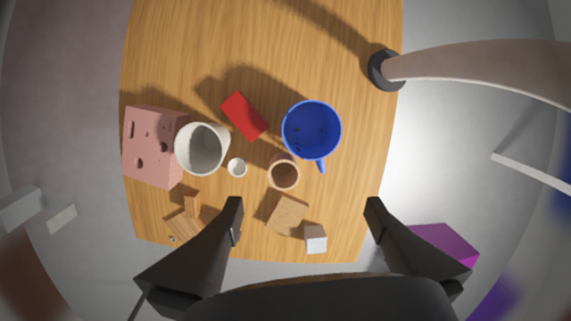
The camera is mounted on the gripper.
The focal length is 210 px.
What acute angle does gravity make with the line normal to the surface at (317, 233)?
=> around 89 deg
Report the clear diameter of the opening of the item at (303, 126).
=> around 8.9cm
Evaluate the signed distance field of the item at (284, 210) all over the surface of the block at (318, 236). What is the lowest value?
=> around 2.2cm
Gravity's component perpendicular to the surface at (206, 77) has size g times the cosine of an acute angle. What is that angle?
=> around 0 deg
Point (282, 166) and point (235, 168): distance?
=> around 9.5cm
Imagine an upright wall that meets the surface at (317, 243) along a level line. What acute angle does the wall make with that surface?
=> around 90 deg
